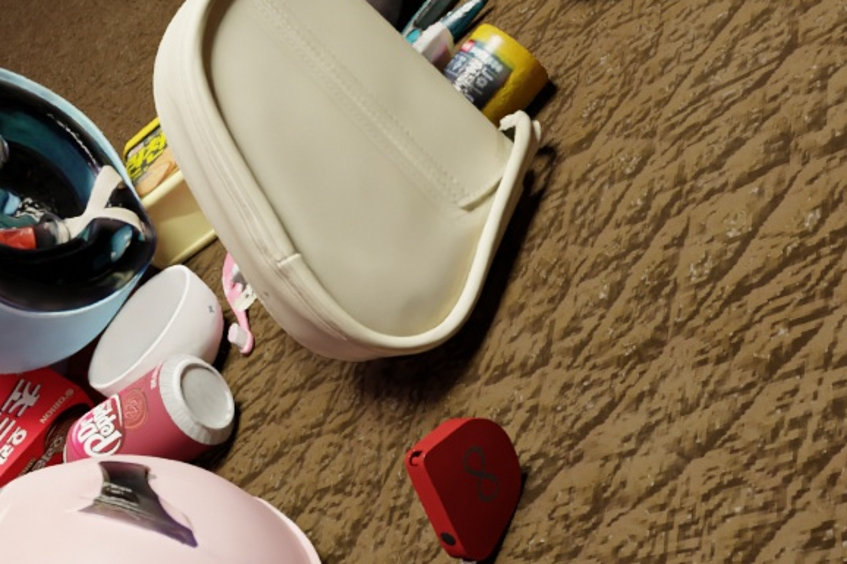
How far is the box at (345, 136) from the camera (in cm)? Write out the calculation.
Edges: (353, 0), (353, 318)
Actual size across the line of sight ≈ 20.7 cm
Size in pixels = 318 - 0 = 318 px
Focal length ≈ 1340 px
Depth = focal length × actual size / size in pixels = 1340 × 20.7 / 318 = 87.2 cm
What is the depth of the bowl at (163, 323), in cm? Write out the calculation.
Edges: (88, 366), (224, 321)
Actual size across the line of sight ≈ 10.0 cm
Size in pixels = √((224 - 88)² + (366 - 321)²) = 143 px
Depth = focal length × actual size / size in pixels = 1340 × 10.0 / 143 = 93.7 cm
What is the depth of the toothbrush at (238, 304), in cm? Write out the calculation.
Edges: (232, 257), (245, 355)
Actual size across the line of sight ≈ 7.0 cm
Size in pixels = √((245 - 232)² + (355 - 257)²) = 99 px
Depth = focal length × actual size / size in pixels = 1340 × 7.0 / 99 = 94.7 cm
